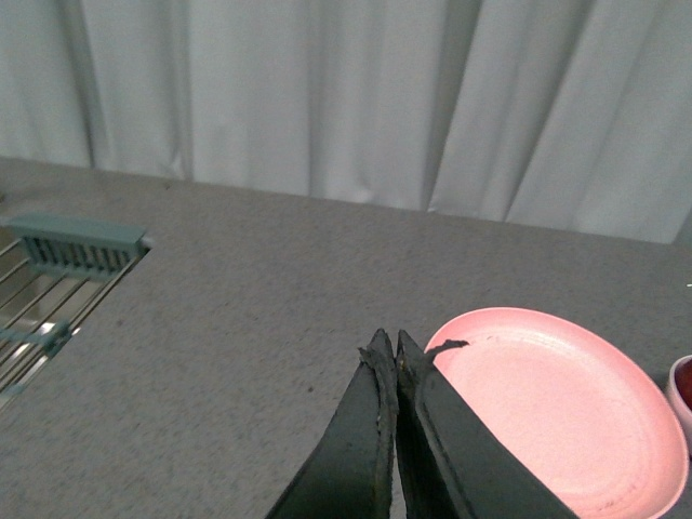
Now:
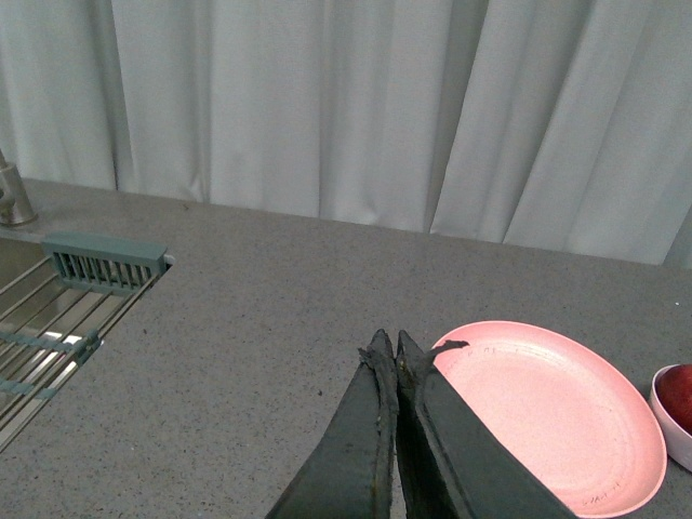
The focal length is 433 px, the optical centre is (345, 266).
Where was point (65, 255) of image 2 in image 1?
[35, 239]
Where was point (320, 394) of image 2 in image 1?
[310, 390]
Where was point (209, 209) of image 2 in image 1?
[191, 187]
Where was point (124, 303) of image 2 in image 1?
[99, 291]
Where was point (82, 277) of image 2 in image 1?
[55, 262]
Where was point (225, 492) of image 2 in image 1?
[204, 504]
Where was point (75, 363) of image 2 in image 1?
[46, 357]
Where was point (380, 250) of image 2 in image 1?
[374, 230]
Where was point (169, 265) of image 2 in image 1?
[147, 249]
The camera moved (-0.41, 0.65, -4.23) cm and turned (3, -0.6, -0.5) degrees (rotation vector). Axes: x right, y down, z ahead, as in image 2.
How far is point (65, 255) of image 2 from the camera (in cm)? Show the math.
Match in image 1: (35, 239)
Lens distortion: small
With the camera's turn undone = (35, 239) rotated by (-3, 0.6, 0.5) degrees = (43, 259)
Disparity in x = 43 − 65 = -22 px
Pixels from centre = 43 − 345 = -302 px
Depth = (focal length × move right − pixels from centre × move ahead) / disparity = (433 × (-0.41) − (-302) × (-4.23)) / (-22) = (-177.53 − 1277.46) / (-22) = -1454.99 / (-22) = 66.1 cm
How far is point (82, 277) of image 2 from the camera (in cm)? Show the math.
Match in image 1: (55, 262)
Lens distortion: small
With the camera's turn undone = (55, 262) rotated by (-3, 0.6, 0.5) degrees = (61, 282)
Disparity in x = 61 − 82 = -21 px
Pixels from centre = 61 − 345 = -284 px
Depth = (focal length × move right − pixels from centre × move ahead) / disparity = (433 × (-0.41) − (-284) × (-4.23)) / (-21) = (-177.53 − 1201.32) / (-21) = -1378.85 / (-21) = 65.7 cm
